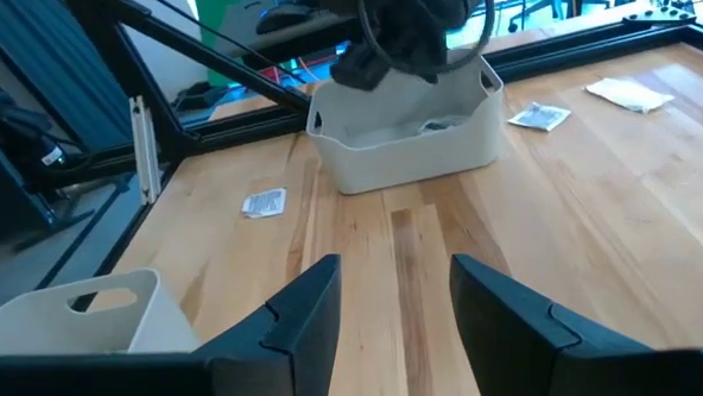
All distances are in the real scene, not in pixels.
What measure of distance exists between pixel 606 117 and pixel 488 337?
0.429 metres

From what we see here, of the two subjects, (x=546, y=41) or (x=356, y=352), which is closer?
(x=356, y=352)

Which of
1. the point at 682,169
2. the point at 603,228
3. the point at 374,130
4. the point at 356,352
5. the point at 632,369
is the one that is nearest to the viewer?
the point at 632,369

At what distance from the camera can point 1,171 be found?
2.154 meters

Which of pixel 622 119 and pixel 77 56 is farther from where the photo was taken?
pixel 77 56

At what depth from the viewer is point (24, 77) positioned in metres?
2.223

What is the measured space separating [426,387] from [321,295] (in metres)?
0.201

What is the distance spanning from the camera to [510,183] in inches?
14.49

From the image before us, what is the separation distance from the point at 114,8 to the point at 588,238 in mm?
577

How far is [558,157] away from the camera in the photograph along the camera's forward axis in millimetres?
378

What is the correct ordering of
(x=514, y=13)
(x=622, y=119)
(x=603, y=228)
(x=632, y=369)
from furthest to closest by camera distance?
1. (x=514, y=13)
2. (x=622, y=119)
3. (x=603, y=228)
4. (x=632, y=369)

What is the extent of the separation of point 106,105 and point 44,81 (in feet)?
1.273

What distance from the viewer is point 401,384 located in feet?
0.815

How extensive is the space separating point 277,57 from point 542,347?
2.746 feet

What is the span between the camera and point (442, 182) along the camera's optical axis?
0.397 meters

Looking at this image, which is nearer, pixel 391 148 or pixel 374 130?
pixel 391 148

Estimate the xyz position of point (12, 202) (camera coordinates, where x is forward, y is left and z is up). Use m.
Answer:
(2.267, 1.959, -0.028)

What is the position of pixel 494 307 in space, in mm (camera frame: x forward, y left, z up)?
(75, -29, -22)

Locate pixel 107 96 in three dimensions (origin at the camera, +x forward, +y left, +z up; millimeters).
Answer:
(2672, 1667, 690)

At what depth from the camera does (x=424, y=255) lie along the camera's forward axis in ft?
1.077

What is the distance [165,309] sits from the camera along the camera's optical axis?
0.267 m

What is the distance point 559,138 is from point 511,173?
7.6 cm

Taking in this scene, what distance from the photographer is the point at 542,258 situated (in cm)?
29.3
